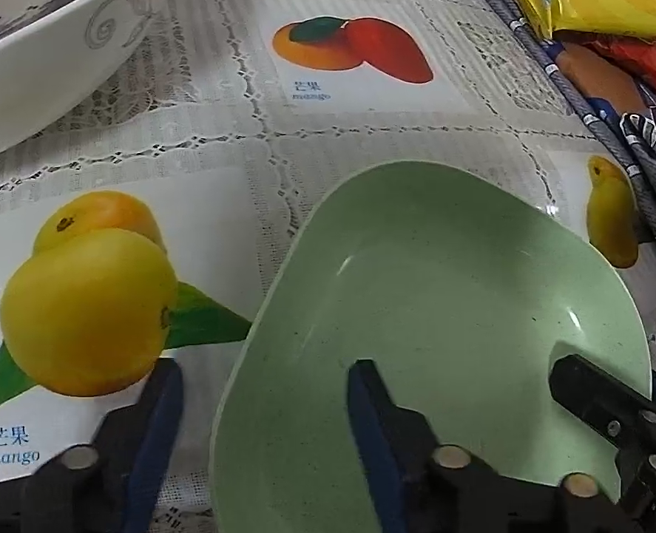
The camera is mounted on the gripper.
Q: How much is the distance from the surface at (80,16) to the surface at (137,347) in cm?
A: 9.2 cm
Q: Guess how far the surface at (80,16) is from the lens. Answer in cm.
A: 8.8 cm
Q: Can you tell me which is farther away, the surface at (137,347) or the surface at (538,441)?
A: the surface at (538,441)
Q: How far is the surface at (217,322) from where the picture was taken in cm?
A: 13.1 cm
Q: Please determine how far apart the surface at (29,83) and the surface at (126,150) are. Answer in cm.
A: 5.3 cm
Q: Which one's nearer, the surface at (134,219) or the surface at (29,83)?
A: the surface at (29,83)
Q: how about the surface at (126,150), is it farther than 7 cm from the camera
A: yes
